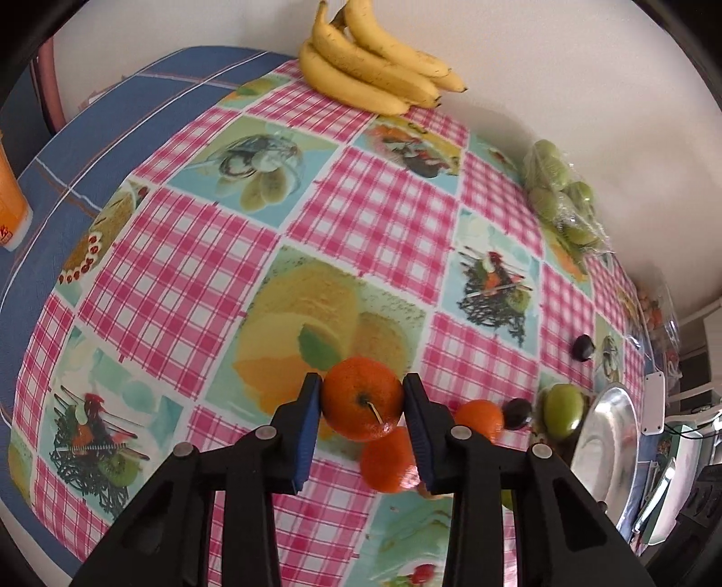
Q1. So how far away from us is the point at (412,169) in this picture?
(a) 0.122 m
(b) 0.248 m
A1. b

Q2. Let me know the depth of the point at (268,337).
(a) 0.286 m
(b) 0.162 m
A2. b

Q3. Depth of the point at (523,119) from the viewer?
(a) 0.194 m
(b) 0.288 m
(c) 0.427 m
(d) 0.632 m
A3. b

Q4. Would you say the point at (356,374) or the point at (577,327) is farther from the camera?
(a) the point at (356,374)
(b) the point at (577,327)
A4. b

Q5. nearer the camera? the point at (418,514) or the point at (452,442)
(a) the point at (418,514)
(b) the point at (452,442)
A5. b

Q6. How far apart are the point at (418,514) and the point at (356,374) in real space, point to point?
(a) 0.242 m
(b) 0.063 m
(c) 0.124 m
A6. c

